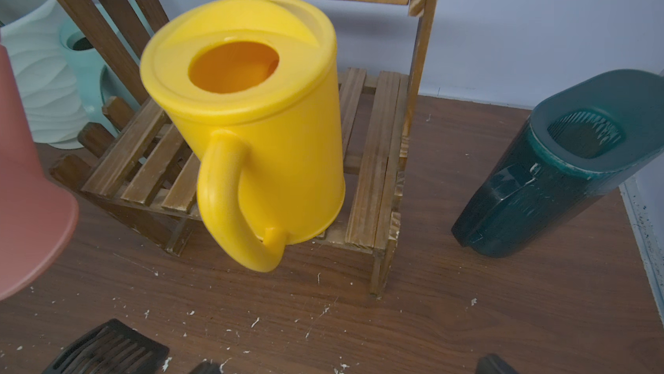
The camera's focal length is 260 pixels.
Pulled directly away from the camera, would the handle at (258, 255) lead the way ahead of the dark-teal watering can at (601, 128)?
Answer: no
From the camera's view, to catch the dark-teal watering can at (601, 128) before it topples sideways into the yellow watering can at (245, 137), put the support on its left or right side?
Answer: left
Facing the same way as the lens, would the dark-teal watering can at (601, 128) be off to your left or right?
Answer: right
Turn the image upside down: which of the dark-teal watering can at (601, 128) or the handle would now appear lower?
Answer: the dark-teal watering can
